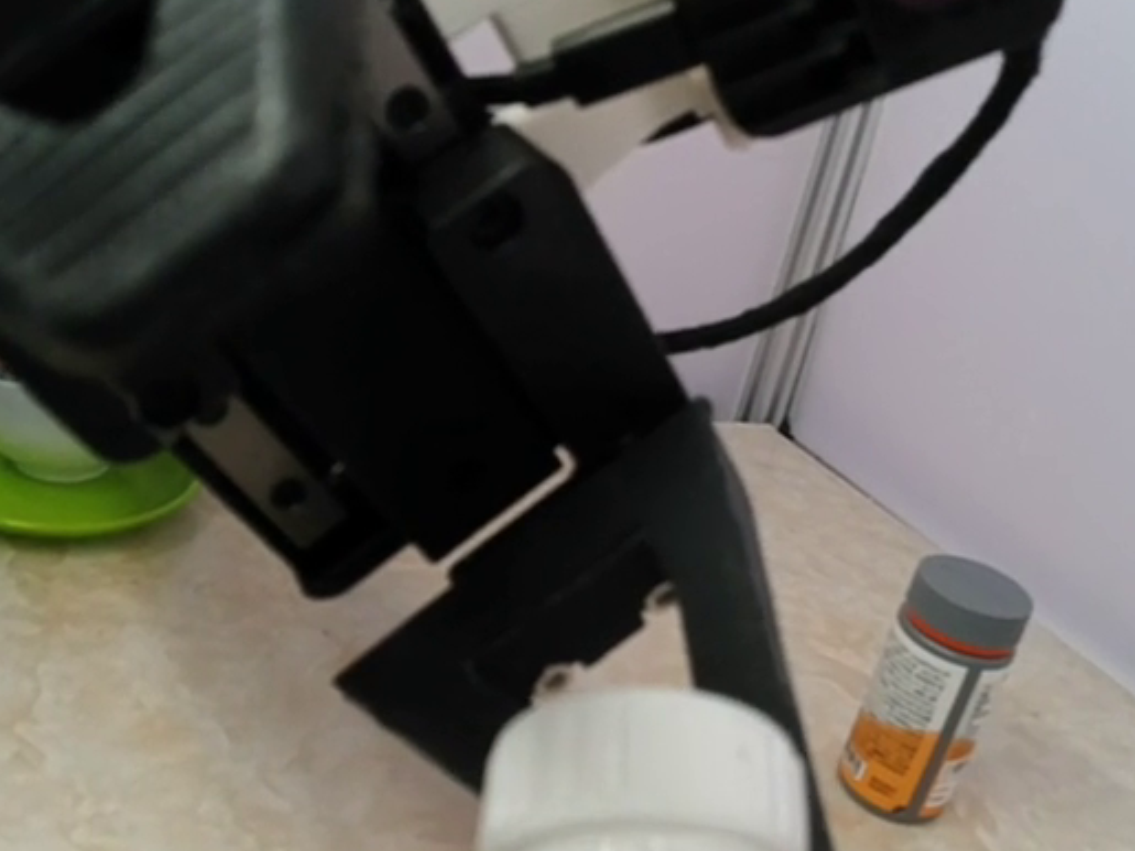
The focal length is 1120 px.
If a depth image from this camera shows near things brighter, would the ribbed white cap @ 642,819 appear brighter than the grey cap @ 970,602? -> yes
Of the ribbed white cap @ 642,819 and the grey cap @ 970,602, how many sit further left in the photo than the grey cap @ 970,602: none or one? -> one
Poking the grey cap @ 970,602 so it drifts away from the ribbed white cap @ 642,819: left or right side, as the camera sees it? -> left
